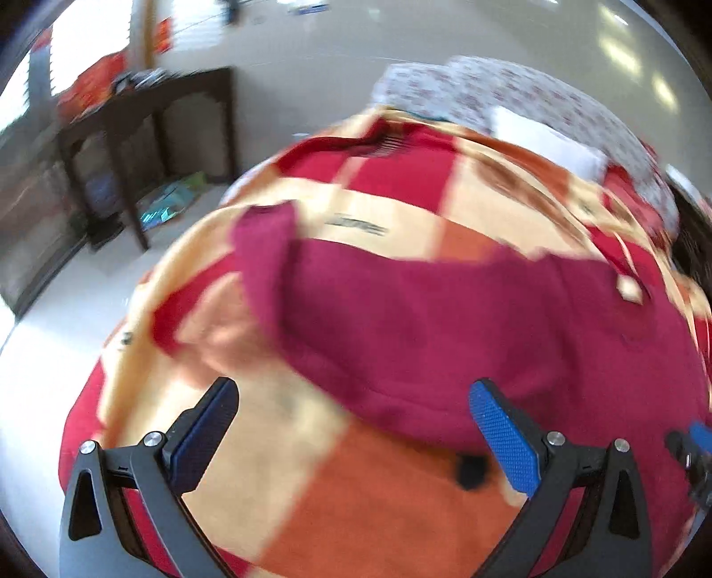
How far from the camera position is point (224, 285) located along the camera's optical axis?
8.19 inches

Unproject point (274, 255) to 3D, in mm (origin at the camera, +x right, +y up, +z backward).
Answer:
(-60, 33, -199)

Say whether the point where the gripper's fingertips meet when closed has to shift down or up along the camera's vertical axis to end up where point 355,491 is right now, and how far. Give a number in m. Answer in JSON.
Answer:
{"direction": "down", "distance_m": 0.073}

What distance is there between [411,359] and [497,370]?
0.054 m

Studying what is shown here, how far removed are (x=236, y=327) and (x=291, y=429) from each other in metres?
0.079

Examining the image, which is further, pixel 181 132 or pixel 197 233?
pixel 181 132

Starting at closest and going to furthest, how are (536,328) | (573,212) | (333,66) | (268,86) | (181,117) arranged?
(536,328)
(573,212)
(333,66)
(268,86)
(181,117)

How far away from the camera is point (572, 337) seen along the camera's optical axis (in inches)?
7.32

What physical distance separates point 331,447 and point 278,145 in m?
1.583

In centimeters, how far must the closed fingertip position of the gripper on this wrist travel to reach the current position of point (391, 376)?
4.1

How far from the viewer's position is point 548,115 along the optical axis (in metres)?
0.566

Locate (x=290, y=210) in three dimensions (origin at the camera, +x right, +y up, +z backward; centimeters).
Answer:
(-6.1, 8.7, -25.1)

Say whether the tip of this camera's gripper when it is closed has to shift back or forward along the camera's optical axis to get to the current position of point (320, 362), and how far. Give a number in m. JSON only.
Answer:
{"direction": "forward", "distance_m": 0.027}

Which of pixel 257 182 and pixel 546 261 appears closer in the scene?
pixel 546 261

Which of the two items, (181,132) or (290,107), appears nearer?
(290,107)

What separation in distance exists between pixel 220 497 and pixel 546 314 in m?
0.280

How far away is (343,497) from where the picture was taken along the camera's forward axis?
123mm

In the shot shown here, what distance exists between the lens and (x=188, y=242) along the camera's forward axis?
228 mm

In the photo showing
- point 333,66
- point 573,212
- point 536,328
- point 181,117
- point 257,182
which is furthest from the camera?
point 181,117

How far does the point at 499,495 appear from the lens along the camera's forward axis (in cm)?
12.6

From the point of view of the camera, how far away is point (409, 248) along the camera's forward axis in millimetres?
244

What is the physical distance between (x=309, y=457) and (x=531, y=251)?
28.3 cm

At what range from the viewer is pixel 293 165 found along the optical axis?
34.3 centimetres

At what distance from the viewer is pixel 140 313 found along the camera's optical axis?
0.159 metres

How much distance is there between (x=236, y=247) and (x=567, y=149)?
0.909 m

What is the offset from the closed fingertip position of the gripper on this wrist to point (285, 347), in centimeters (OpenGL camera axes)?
(-4.0, 0.6, -2.5)

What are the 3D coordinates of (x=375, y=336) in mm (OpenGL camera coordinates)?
(14, -24, -177)
